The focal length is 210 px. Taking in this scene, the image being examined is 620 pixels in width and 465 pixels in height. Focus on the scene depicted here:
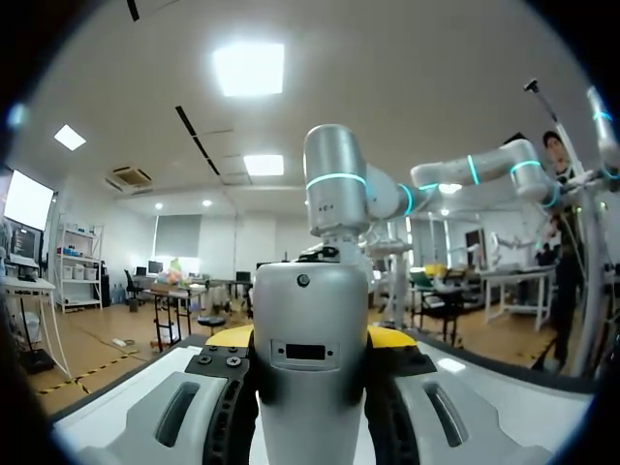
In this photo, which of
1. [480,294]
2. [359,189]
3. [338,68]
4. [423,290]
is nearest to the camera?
[359,189]

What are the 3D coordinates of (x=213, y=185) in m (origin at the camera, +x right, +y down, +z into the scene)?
(-1.996, -1.066, 3.613)

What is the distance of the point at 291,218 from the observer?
16.845ft

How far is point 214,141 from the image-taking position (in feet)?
7.63

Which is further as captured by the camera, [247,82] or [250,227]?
[250,227]

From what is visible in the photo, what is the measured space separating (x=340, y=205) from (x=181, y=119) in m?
2.55

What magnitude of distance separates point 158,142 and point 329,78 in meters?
2.37

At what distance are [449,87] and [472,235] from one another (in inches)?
188.02

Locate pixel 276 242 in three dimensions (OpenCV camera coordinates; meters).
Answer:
(-0.929, 0.079, 4.955)

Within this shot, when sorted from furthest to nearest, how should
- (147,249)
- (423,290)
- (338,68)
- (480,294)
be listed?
1. (147,249)
2. (480,294)
3. (423,290)
4. (338,68)

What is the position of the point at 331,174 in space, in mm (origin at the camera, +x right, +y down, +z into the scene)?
(25, -96, 293)

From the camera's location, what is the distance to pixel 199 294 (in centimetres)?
188.6

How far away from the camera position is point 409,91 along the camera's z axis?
1563 mm

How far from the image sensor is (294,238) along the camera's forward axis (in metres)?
5.04

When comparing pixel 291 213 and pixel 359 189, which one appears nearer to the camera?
pixel 359 189

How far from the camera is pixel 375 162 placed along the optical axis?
121.68 inches

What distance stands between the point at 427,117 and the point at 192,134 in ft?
9.72

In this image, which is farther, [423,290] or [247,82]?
[423,290]

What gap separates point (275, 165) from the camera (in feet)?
10.10

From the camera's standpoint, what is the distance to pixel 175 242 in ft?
14.75

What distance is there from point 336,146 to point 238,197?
4160 millimetres

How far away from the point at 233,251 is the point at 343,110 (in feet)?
13.05

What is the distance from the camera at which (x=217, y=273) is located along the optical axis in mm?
4564
